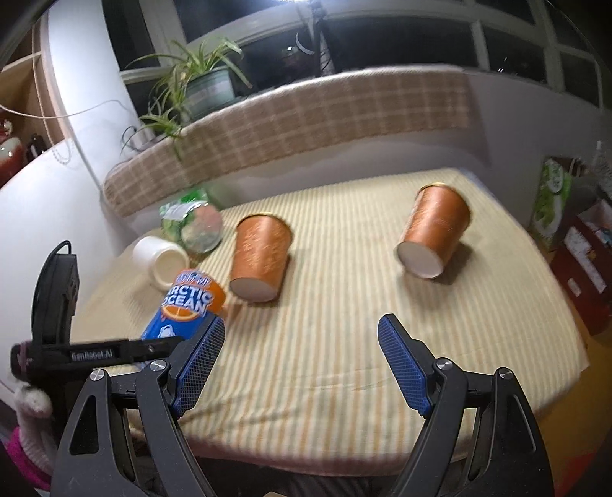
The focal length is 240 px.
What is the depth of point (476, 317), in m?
0.167
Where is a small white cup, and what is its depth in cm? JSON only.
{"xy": [158, 257], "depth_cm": 28.3}
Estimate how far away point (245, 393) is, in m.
0.182
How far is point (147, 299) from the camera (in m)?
0.324
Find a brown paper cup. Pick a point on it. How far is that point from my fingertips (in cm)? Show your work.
Where the fingertips would meet: at (303, 318), depth ≈ 12.9 cm
Brown paper cup: at (264, 237), depth ≈ 25.0 cm
Forward = object depth − fingertip depth = 25.0 − 12.9 = 12.1 cm
Right of the fingertips ≈ -4.1 cm
Down from the fingertips ≈ -5.4 cm
Straight-line distance = √(forward² + right² + down²) = √(12.1² + (-4.1)² + (-5.4)²) = 13.9 cm
